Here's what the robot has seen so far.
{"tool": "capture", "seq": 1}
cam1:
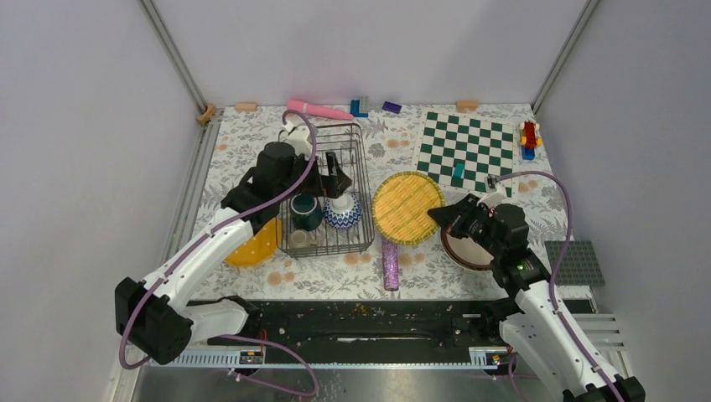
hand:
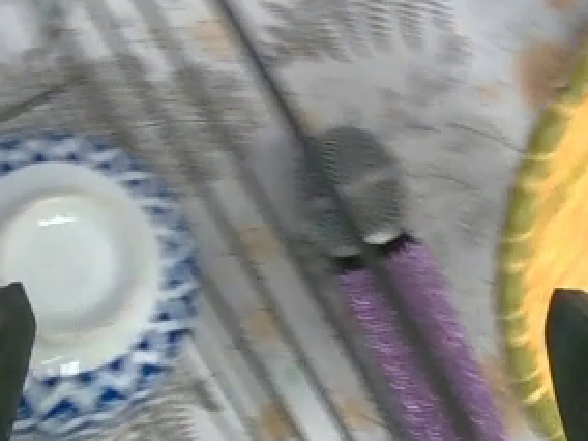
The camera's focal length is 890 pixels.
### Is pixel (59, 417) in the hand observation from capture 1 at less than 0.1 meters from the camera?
No

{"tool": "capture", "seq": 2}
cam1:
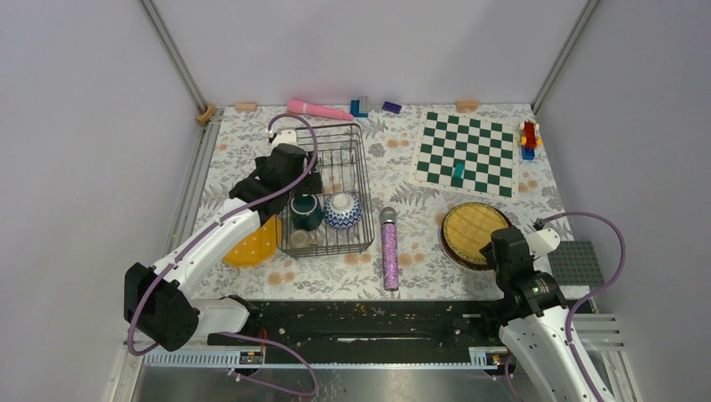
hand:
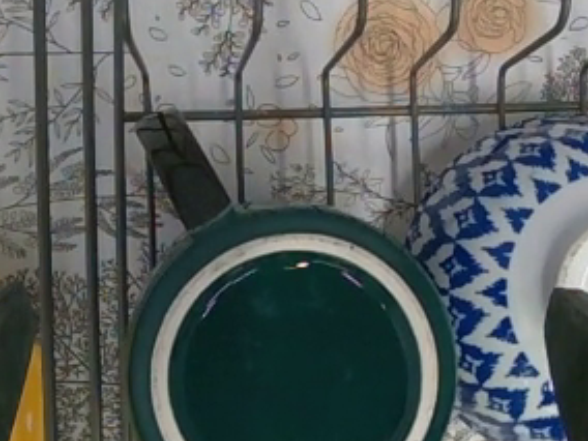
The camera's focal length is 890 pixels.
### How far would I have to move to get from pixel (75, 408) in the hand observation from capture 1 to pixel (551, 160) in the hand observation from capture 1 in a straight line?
Roughly 0.172 meters.

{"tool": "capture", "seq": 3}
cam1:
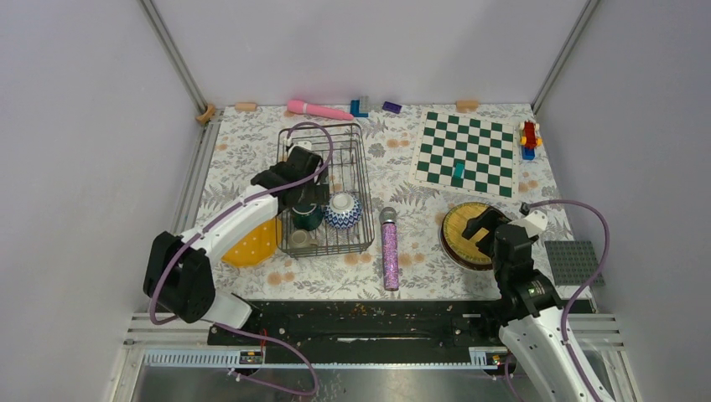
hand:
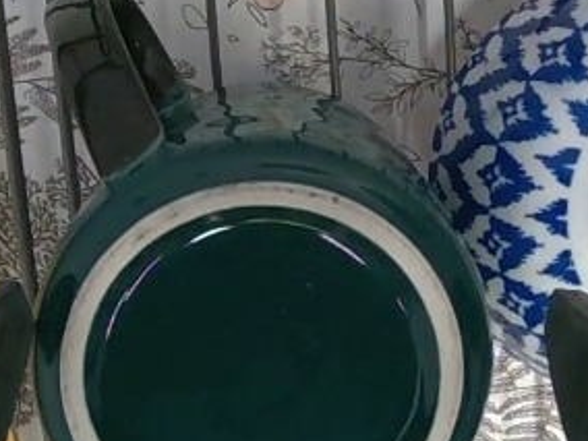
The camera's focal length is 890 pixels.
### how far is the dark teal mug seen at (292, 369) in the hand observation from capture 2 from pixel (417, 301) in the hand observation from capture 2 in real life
My estimate is 0.034 meters.

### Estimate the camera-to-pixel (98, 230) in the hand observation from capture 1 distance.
Its depth is about 0.289 meters.

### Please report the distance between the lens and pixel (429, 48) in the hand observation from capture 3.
Depth: 0.251 meters.

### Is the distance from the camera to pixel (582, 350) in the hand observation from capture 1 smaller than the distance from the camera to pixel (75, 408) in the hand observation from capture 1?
Yes

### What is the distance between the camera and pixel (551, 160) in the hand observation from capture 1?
The camera is 0.233 meters from pixel (551, 160) in the hand observation from capture 1.

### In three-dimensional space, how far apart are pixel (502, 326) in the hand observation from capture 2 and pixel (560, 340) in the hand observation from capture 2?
Looks like 0.123 meters.

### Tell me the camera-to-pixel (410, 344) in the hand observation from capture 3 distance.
Its depth is about 0.153 meters.

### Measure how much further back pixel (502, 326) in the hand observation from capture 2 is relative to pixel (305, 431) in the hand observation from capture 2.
Depth difference is 0.048 meters.

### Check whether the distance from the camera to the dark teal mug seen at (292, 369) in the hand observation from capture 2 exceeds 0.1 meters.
Yes

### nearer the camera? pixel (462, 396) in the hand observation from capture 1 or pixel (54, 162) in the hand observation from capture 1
Looks like pixel (54, 162) in the hand observation from capture 1.

